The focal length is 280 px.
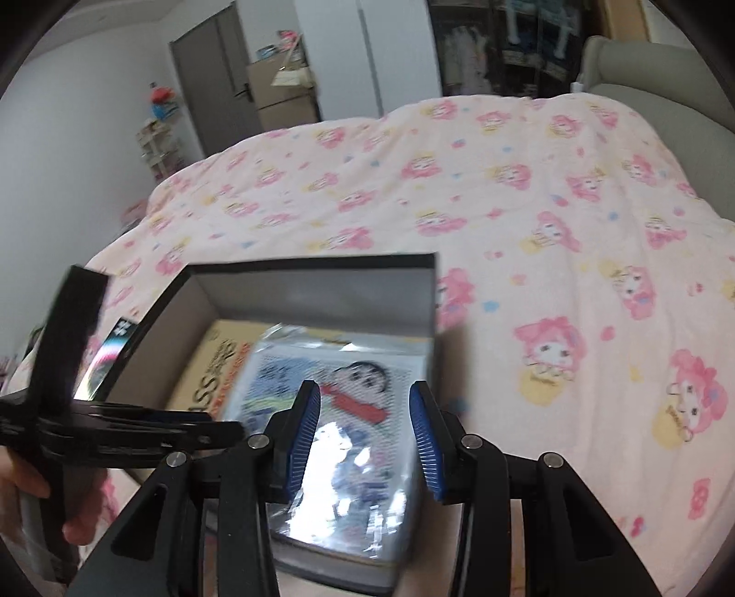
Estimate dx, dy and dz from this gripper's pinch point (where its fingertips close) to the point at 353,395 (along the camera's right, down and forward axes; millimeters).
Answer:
(-9, 29, 90)

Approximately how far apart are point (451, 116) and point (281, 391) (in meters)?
0.704

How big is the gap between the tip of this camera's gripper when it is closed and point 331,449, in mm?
92

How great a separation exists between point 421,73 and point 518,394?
68.71 inches

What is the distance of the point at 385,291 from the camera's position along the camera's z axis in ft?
0.850

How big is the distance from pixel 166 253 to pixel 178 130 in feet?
8.109

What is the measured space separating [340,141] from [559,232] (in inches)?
23.90

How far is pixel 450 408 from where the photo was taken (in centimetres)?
21.7

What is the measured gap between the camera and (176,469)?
0.057 m

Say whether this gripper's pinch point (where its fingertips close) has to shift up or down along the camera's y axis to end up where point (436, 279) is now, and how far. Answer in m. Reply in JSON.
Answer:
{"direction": "up", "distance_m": 0.063}

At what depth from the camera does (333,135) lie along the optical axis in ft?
2.231

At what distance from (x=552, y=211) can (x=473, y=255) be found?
0.163m

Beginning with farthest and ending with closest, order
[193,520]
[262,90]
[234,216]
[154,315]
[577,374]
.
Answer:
1. [262,90]
2. [234,216]
3. [154,315]
4. [577,374]
5. [193,520]

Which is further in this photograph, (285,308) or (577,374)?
(285,308)

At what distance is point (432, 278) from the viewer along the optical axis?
9.16 inches

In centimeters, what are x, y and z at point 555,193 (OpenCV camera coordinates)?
(31.9, -20.1, 36.1)

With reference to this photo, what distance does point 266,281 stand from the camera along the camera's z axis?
0.920 feet

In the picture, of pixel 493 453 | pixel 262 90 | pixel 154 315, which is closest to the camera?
pixel 493 453

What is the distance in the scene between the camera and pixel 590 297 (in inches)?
9.09

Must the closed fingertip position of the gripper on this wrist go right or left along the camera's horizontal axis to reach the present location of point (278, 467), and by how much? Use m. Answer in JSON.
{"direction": "left", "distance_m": 0.025}

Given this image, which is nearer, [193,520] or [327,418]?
[193,520]

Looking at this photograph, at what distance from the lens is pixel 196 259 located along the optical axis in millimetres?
452

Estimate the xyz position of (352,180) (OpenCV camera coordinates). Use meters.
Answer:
(-0.027, -0.300, 0.587)

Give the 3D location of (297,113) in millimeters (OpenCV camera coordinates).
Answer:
(-445, -1345, 1517)

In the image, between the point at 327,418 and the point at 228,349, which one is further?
the point at 228,349

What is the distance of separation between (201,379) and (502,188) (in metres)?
0.545

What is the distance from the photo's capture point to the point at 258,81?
4.416 feet
